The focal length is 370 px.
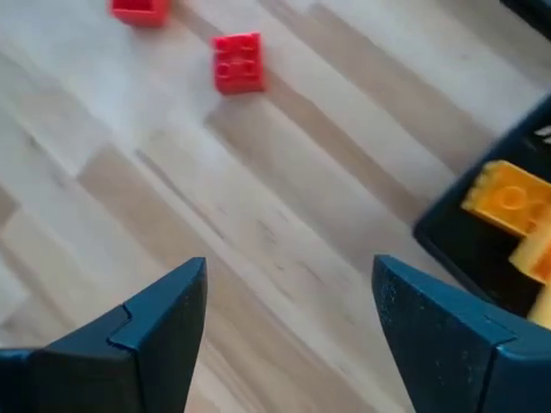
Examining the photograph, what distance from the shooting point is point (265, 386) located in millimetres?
252

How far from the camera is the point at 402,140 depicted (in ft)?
0.805

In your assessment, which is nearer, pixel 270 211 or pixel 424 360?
pixel 424 360

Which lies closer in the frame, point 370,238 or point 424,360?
point 424,360

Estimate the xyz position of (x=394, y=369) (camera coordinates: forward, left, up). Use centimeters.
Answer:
(24.6, -7.7, -10.7)

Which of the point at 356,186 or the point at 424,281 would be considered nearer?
the point at 424,281

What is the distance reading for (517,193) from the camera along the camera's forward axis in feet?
0.708

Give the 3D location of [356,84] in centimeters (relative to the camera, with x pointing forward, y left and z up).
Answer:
(24.8, -5.3, 8.0)

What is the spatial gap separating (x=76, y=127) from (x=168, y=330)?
0.241 metres

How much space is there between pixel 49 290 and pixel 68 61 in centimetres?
16.9

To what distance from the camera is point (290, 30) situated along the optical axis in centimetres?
25.1

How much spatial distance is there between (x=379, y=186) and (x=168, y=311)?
199 mm

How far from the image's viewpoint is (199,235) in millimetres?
255

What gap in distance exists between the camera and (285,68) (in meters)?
0.251

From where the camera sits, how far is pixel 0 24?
26.6 cm

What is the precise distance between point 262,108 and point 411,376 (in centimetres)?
20.1

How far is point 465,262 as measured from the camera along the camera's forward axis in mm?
240

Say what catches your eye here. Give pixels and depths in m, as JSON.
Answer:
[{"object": "black tray", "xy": [493, 255], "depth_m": 0.239}]
